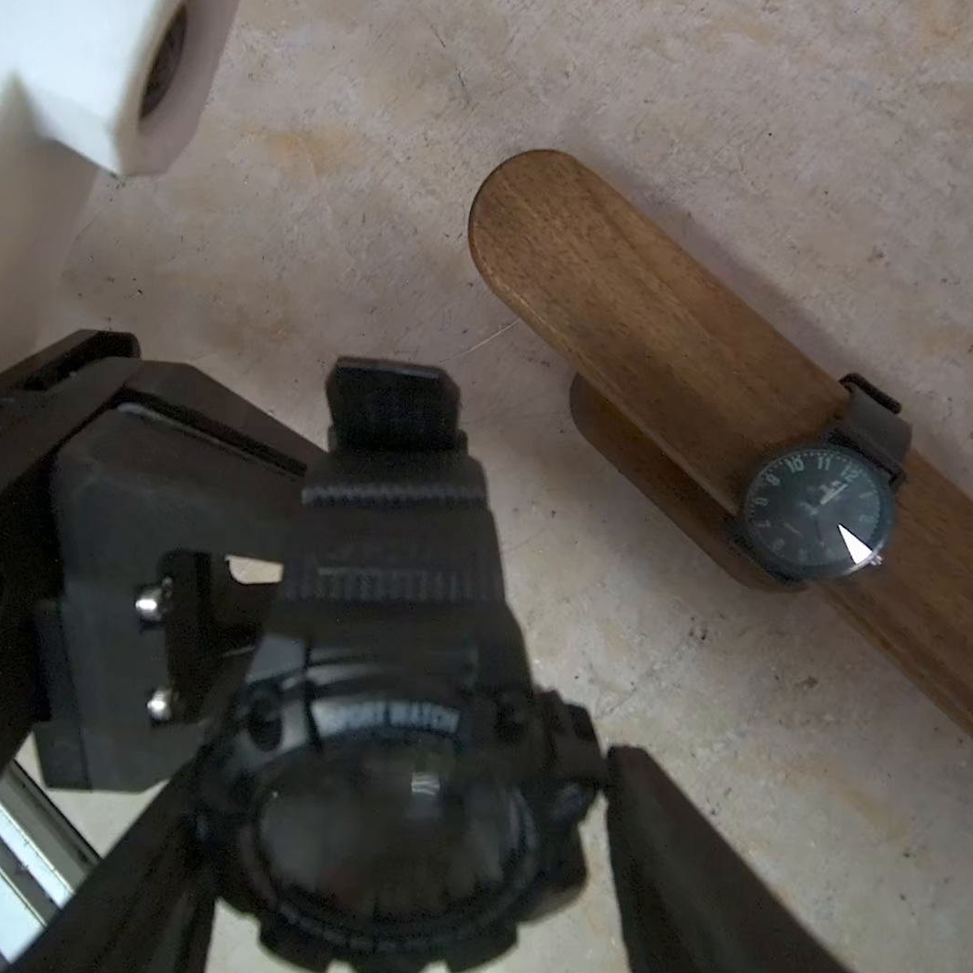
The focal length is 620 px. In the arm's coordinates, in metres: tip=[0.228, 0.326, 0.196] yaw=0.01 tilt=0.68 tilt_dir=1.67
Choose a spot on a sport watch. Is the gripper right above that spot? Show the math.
Sport watch: pixel (378, 828)
Spot straight below the gripper: (411, 806)
Error right in the image ~ -0.002 m
Error up in the image ~ 0.003 m
Image right, in the arm's axes = (cos(yaw), sin(yaw)) = (cos(0.01), sin(0.01)) = (1.000, 0.010)
Image up, in the arm's axes = (-sin(yaw), cos(yaw)) = (-0.010, 1.000)
Move = error right * image right + error up * image up = -0.002 * (1.000, 0.010) + 0.003 * (-0.010, 1.000) = (-0.002, 0.003) m
Target = tip + move = (0.228, 0.326) + (-0.002, 0.003) = (0.226, 0.329) m
Distance to move = sqrt((-0.002)**2 + 0.003**2) = 0.004 m
Lined up (within 0.02 m)? 0.004 < 0.02, so yes
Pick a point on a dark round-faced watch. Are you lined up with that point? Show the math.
Dark round-faced watch: pixel (812, 507)
Spot straight below the gripper: (411, 806)
Error right in the image ~ 0.117 m
Error up in the image ~ 0.056 m
Image right, in the arm's axes = (cos(yaw), sin(yaw)) = (cos(0.01), sin(0.01)) = (1.000, 0.010)
Image up, in the arm's axes = (-sin(yaw), cos(yaw)) = (-0.010, 1.000)
Move = error right * image right + error up * image up = 0.117 * (1.000, 0.010) + 0.056 * (-0.010, 1.000) = (0.116, 0.057) m
Target = tip + move = (0.228, 0.326) + (0.116, 0.057) = (0.344, 0.383) m
Distance to move = sqrt(0.116**2 + 0.057**2) = 0.129 m
Lined up (within 0.02 m)? 0.129 >= 0.02, so no
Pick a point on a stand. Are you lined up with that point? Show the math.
Stand: pixel (667, 322)
Spot straight below the gripper: (411, 806)
Error right in the image ~ 0.077 m
Error up in the image ~ 0.113 m
Image right, in the arm's axes = (cos(yaw), sin(yaw)) = (cos(0.01), sin(0.01)) = (1.000, 0.010)
Image up, in the arm's axes = (-sin(yaw), cos(yaw)) = (-0.010, 1.000)
Move = error right * image right + error up * image up = 0.077 * (1.000, 0.010) + 0.113 * (-0.010, 1.000) = (0.076, 0.114) m
Target = tip + move = (0.228, 0.326) + (0.076, 0.114) = (0.304, 0.440) m
Distance to move = sqrt(0.076**2 + 0.114**2) = 0.137 m
Lined up (within 0.02 m)? 0.137 >= 0.02, so no
